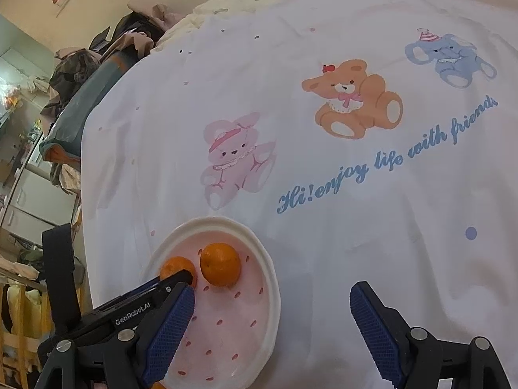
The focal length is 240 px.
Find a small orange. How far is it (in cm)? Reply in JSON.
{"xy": [219, 259], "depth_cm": 22.5}
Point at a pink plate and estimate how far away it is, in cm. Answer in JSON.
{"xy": [228, 342], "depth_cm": 22.1}
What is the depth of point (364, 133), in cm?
22.6
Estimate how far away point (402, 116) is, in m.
0.21
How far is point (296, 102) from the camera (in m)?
0.28
